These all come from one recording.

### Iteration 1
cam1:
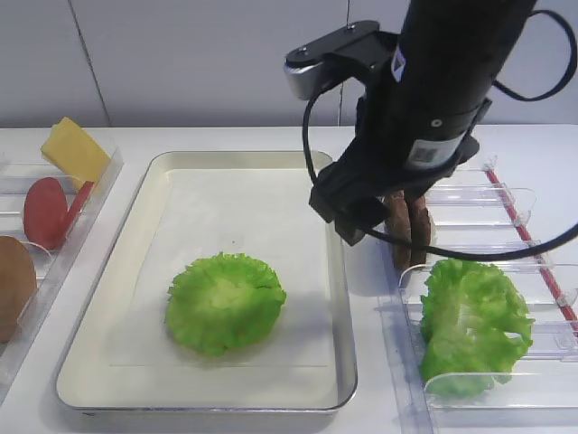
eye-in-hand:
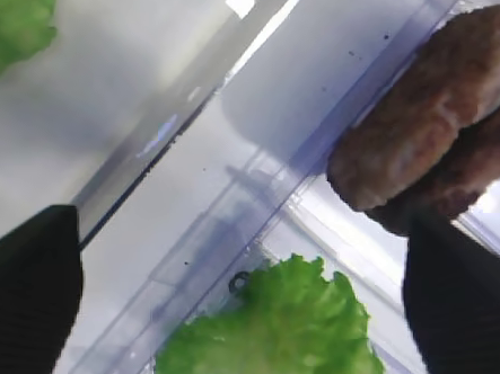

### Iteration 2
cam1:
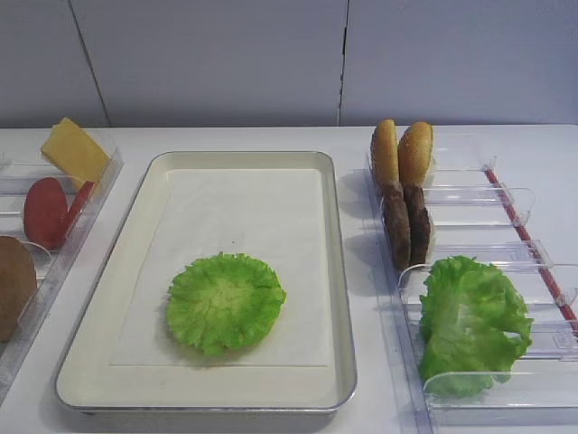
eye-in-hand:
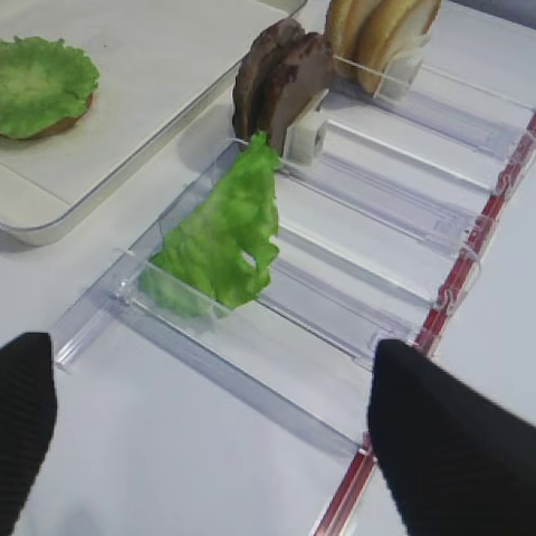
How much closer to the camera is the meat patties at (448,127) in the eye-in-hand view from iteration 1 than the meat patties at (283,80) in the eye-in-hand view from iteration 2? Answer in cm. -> 17.4 cm
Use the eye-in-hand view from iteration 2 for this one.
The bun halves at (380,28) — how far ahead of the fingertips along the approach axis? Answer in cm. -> About 31.2 cm
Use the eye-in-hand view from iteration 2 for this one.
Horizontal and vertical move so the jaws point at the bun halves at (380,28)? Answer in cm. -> Right 11.5 cm, up 7.2 cm
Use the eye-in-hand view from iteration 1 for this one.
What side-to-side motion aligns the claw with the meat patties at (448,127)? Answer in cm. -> Right 5.7 cm
